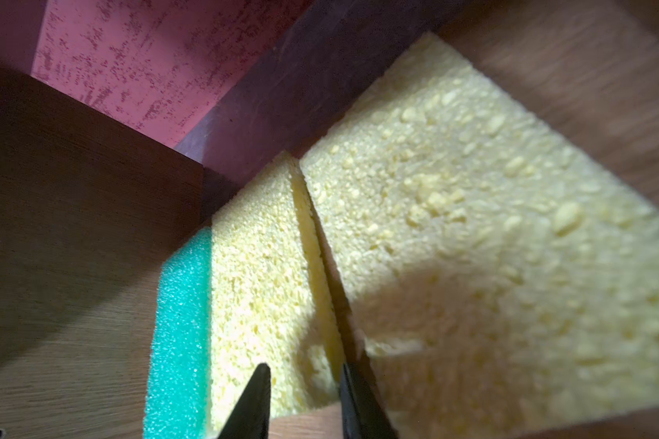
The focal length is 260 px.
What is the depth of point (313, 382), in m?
0.099
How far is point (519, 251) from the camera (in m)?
0.068
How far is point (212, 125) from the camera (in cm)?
35.6
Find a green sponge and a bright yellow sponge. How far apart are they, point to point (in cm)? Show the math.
Green sponge: at (179, 360), depth ≈ 16.3 cm
Bright yellow sponge: at (511, 265), depth ≈ 6.8 cm
Gap across the image ≈ 14.6 cm
Depth gap = 16.3 − 6.8 = 9.5 cm
Straight-line distance = √(gap across the image² + depth gap²) = √(14.6² + 9.5²) = 17.4 cm
